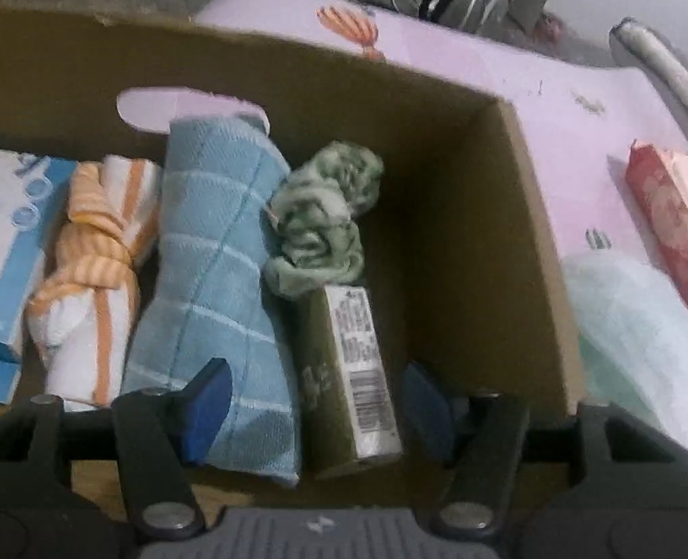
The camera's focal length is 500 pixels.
### Where in the image can you see the blue towel?
x=213, y=278

### Does the cardboard box located at x=530, y=224 fall at a range of less than 400 mm from the camera?
Yes.

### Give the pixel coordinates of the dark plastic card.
I can't answer that: there isn't a dark plastic card in the photo.

### Does the spot at x=662, y=396 lie beyond 300 mm of the camera?
No.

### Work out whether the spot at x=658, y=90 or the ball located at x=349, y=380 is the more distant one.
I don't see a ball.

### I'm trying to tell which is farther from the camera, the spot at x=160, y=11 or the spot at x=594, y=96.
The spot at x=160, y=11.

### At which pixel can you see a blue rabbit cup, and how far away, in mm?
This image doesn't seem to have a blue rabbit cup in it.

